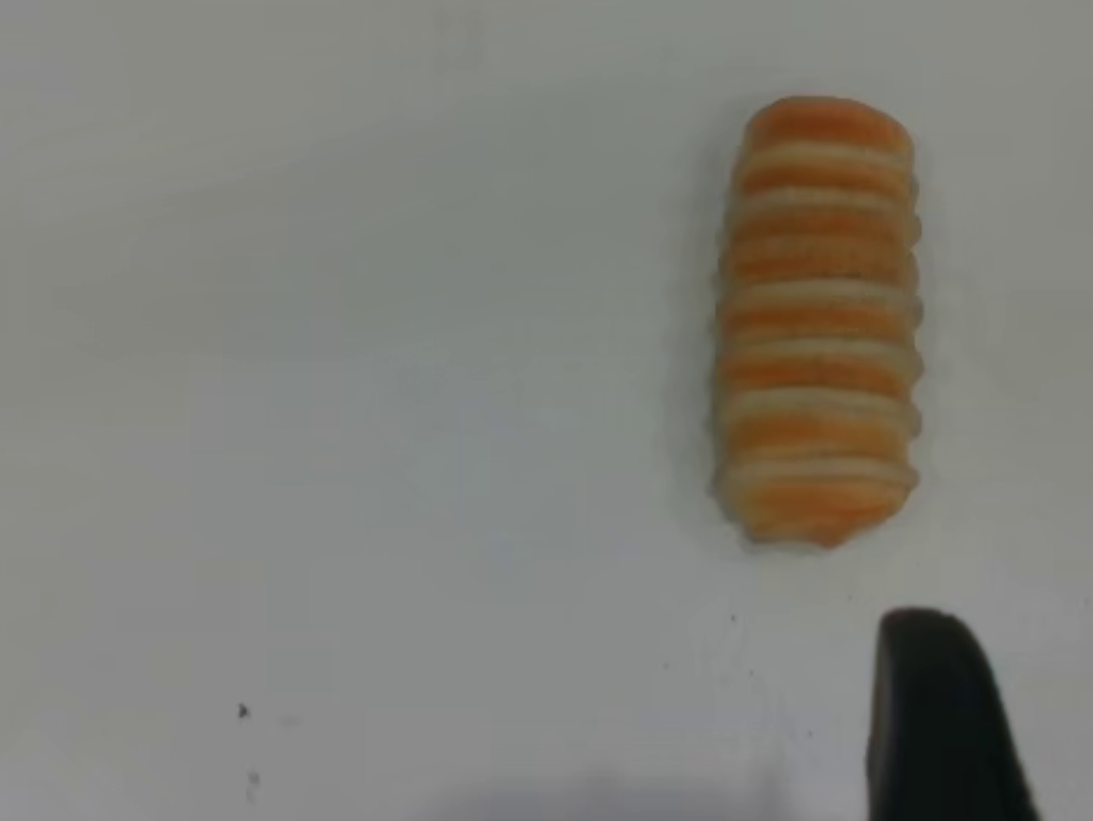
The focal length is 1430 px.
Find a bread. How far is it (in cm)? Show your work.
Pixel: (819, 310)
Edges: (818, 99), (818, 545)
Apparent span = 545 - 99 = 446 px
Actual span ≈ 14.8 cm
Distance from the camera = focal length · actual span / apparent span = 1430 · 14.8 / 446 = 47.5 cm
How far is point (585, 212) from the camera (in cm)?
50.3
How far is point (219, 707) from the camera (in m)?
0.452
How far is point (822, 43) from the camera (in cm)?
52.3
